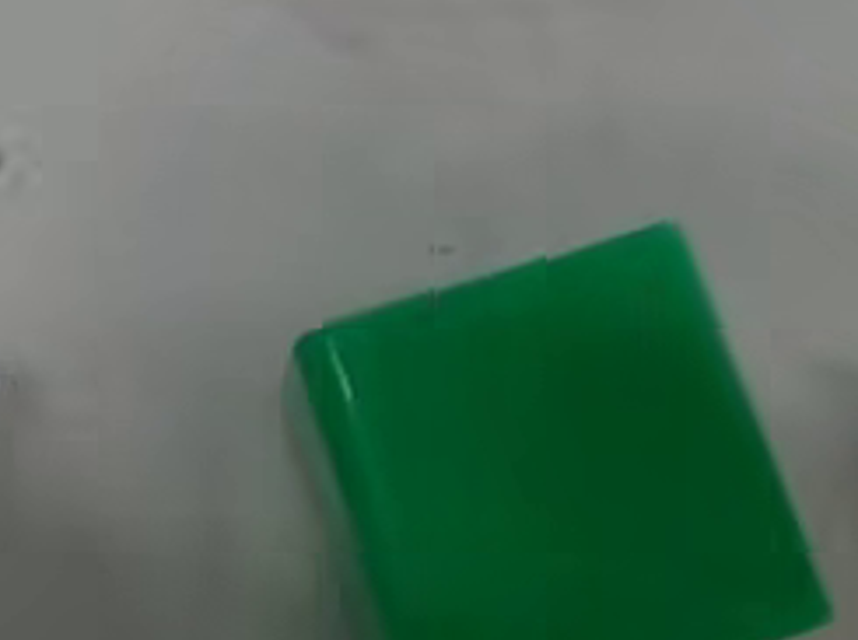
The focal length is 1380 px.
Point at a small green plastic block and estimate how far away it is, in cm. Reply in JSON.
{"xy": [569, 519], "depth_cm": 9.0}
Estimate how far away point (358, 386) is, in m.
0.09
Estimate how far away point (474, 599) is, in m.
0.09
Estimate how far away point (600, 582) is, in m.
0.09
